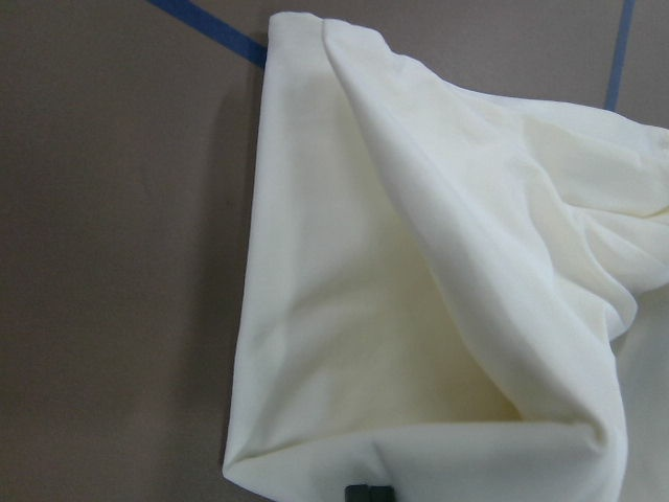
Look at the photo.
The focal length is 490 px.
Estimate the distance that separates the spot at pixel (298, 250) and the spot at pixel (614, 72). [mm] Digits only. 263
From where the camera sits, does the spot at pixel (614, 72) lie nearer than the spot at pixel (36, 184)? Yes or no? no
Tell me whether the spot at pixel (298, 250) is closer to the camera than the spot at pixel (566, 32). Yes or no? yes
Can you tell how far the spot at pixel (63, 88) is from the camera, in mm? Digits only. 177
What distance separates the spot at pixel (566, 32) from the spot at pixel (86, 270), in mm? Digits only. 306
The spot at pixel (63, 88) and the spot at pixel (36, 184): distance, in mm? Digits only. 37
